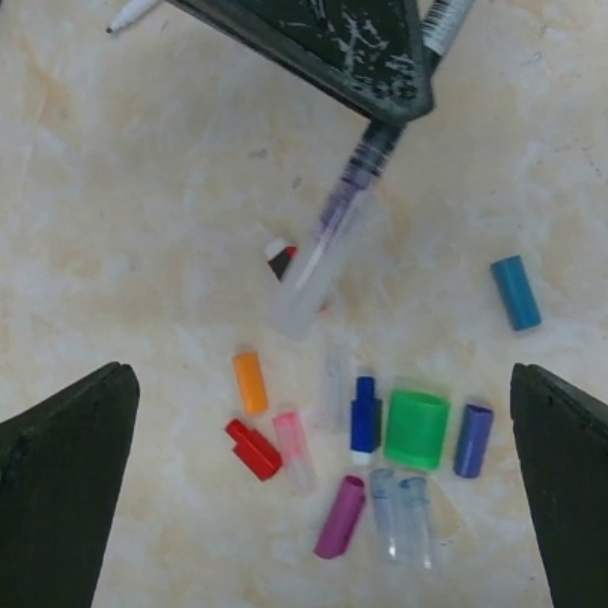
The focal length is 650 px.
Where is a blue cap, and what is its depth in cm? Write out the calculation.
Position in the image: (509, 270)
Edges: (504, 260), (527, 327)
Span in pixels = √((527 - 504)² + (327 - 260)²) = 71 px
True span ≈ 2.9 cm
Depth = focal length × true span / span in pixels = 650 × 2.9 / 71 = 26.5 cm
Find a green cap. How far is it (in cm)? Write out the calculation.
Position in the image: (420, 410)
Edges: (409, 466), (421, 393)
Span in pixels = √((421 - 409)² + (466 - 393)²) = 74 px
True span ≈ 3.3 cm
Depth = focal length × true span / span in pixels = 650 × 3.3 / 74 = 29.0 cm
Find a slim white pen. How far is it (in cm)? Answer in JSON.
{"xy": [136, 8], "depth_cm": 34.7}
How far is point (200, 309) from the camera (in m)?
0.343
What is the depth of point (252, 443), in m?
0.323
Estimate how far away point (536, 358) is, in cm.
27.3
